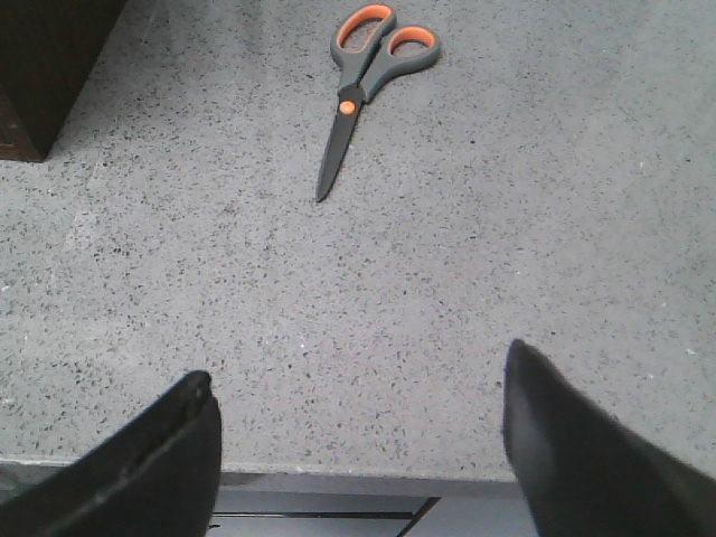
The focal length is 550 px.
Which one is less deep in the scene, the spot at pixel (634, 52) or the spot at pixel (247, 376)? That would be the spot at pixel (247, 376).
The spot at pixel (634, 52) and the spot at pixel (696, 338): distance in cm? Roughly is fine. Around 26 centimeters.
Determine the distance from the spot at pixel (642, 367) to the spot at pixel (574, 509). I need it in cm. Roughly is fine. roughly 23 centimeters
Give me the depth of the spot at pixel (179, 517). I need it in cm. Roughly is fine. Roughly 9 centimeters.
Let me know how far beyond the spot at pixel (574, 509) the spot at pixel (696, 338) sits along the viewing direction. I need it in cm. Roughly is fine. Something like 21 centimeters.
